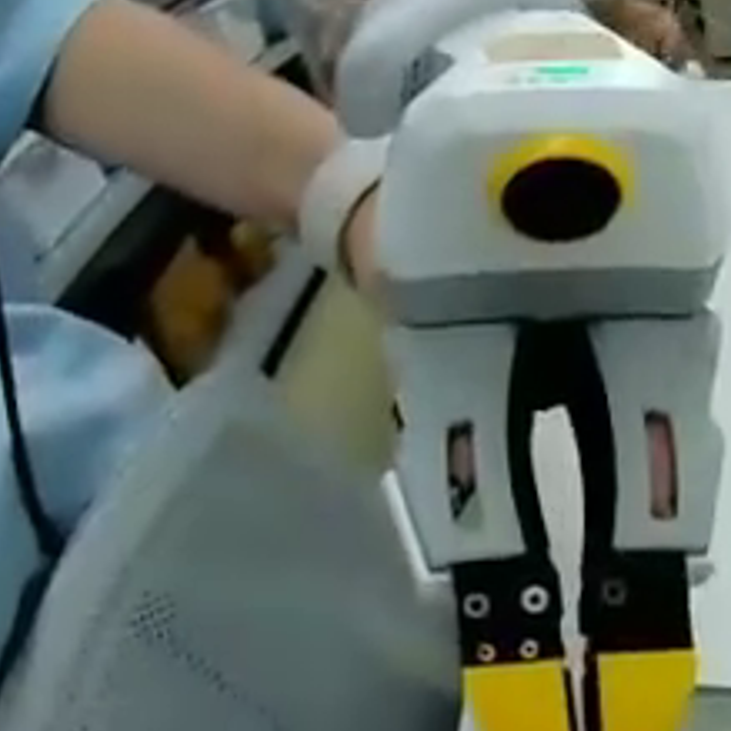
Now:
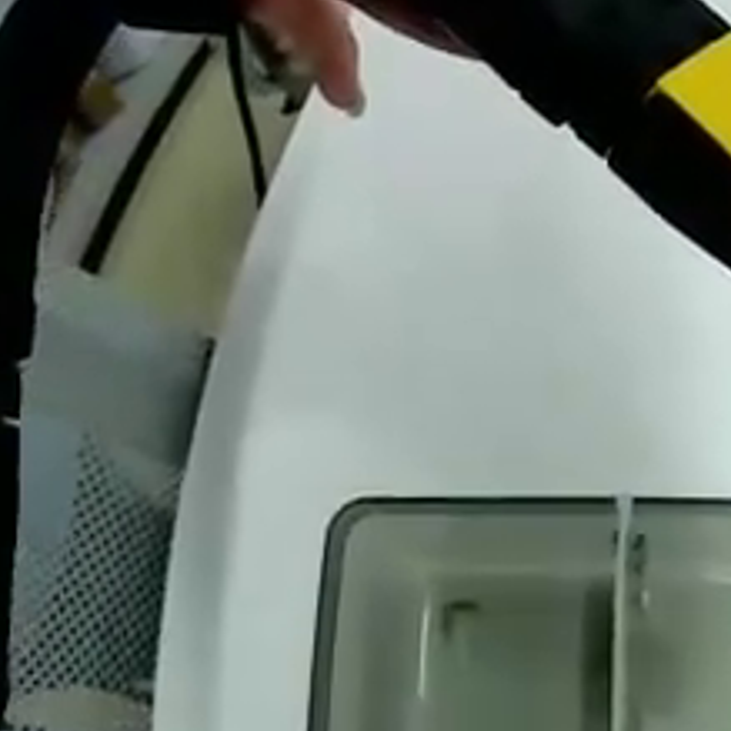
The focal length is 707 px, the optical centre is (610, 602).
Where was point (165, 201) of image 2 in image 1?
[314, 366]
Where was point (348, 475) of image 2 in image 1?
hidden
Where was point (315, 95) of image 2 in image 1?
hidden
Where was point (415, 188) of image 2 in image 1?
hidden
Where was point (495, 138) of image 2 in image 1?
hidden
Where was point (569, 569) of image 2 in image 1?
out of view
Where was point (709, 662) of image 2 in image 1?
out of view
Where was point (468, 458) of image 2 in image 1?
hidden
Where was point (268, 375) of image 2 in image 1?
hidden
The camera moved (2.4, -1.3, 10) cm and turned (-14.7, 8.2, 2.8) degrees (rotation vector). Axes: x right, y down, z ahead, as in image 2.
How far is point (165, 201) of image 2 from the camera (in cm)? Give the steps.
Match in image 1: (314, 366)
Lens distortion: too large to triangulate
Estimated depth ≈ 118.9 cm
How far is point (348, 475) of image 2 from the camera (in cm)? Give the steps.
Match in image 1: hidden, so can't triangulate
Estimated depth ≈ 18.2 cm
